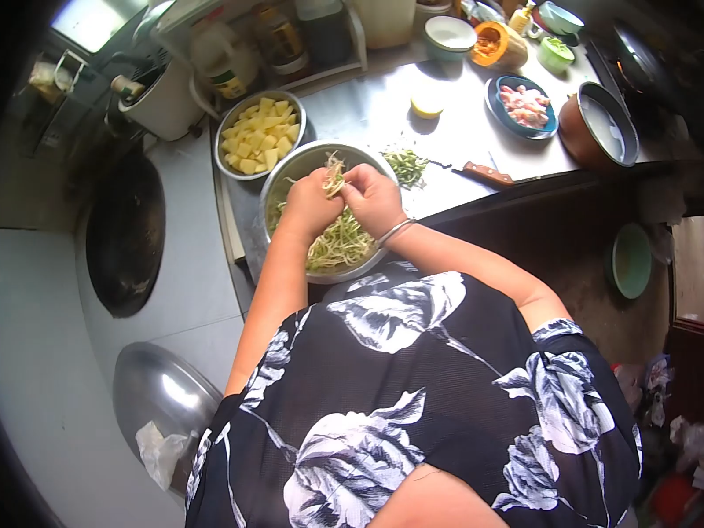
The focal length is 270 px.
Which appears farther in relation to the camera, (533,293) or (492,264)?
(492,264)

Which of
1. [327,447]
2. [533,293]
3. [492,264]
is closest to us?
[327,447]

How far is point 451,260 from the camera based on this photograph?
32.0 centimetres

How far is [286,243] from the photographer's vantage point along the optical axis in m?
0.320

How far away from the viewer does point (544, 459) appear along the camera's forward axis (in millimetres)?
99

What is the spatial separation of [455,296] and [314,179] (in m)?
0.229

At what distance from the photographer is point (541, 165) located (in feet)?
1.611

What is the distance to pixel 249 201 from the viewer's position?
1.883ft

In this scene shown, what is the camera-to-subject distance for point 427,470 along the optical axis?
0.127 meters

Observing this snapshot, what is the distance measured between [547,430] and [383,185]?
0.318 m

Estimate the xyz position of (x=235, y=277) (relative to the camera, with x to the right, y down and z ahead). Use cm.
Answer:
(-25.6, 2.8, 55.7)

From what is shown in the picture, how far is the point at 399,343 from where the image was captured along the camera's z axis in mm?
217

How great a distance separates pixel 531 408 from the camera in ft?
0.437

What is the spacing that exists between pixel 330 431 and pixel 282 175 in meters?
0.433

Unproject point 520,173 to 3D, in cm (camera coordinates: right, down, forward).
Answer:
(36.6, -20.7, 49.2)

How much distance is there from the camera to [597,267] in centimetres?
108.6

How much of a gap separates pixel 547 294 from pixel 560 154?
475 mm

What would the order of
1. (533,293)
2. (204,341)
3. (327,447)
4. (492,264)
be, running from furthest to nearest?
(204,341), (492,264), (533,293), (327,447)

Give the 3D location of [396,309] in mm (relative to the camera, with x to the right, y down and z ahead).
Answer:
(42, 43, 252)

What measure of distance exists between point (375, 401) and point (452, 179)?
0.486 m

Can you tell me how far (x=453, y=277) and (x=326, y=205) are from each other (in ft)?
0.603

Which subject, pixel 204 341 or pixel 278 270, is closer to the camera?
pixel 278 270

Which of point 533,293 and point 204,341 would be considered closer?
point 533,293
